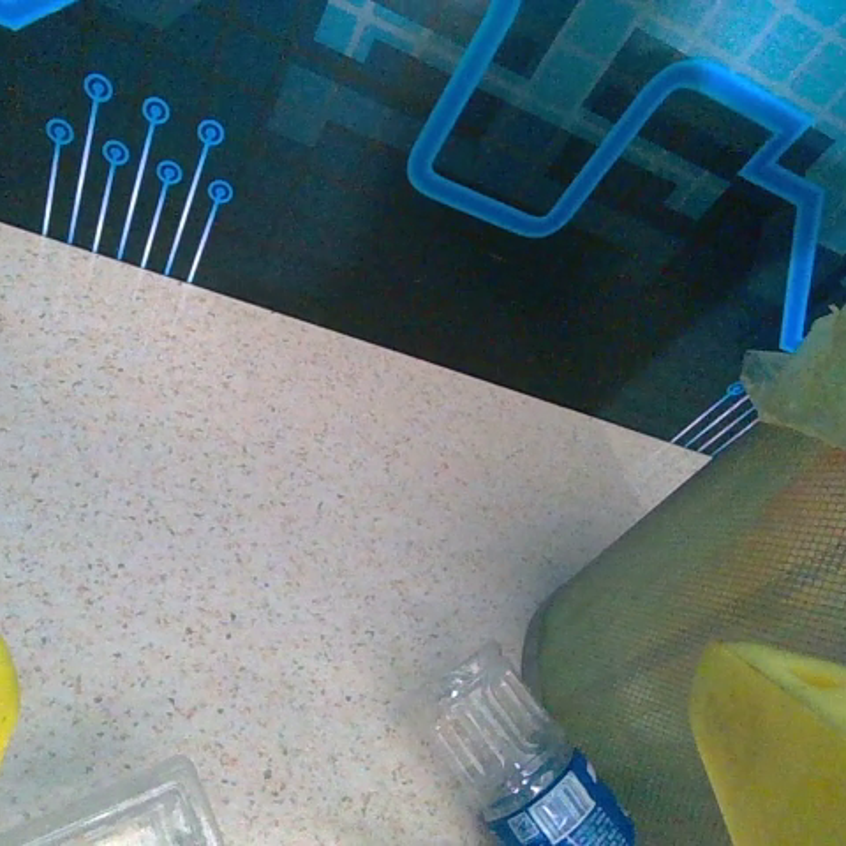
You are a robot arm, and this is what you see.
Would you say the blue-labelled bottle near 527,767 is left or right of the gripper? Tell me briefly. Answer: Going by the photo, right.
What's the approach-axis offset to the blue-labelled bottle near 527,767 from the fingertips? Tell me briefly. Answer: 6.3 inches along the approach axis.
